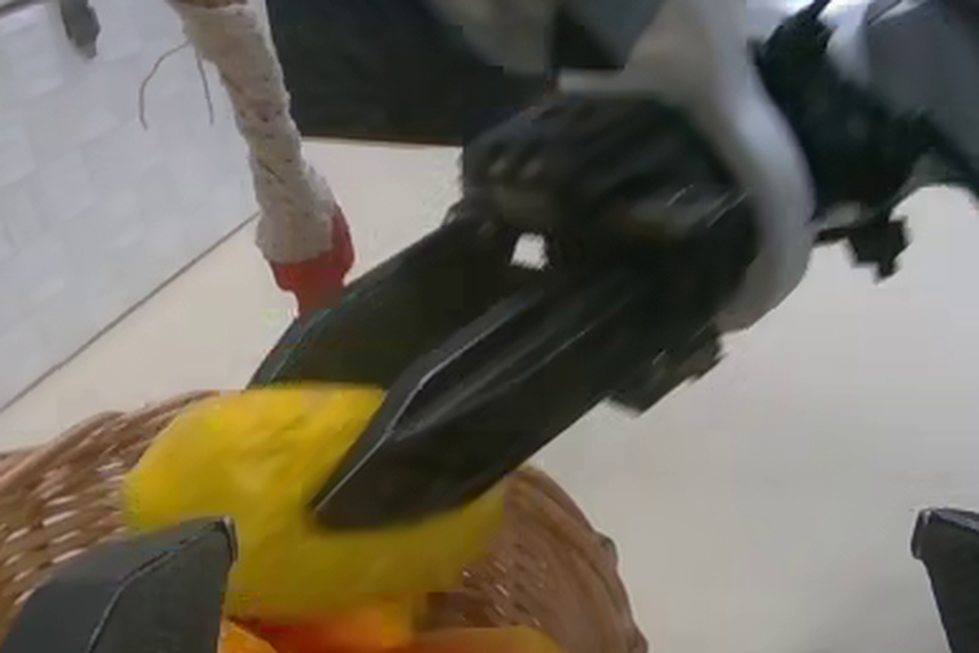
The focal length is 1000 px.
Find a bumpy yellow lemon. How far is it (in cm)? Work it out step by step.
Location: (246, 456)
Endpoints: (313, 388), (313, 616)
Span in pixels = 616 - 388 = 228 px
Actual span ~ 4.4 cm
Distance = focal length * actual span / span in pixels = 1000 * 4.4 / 228 = 19.3 cm
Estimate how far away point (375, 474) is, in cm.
17.9
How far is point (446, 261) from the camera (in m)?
0.23
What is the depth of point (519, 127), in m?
0.20
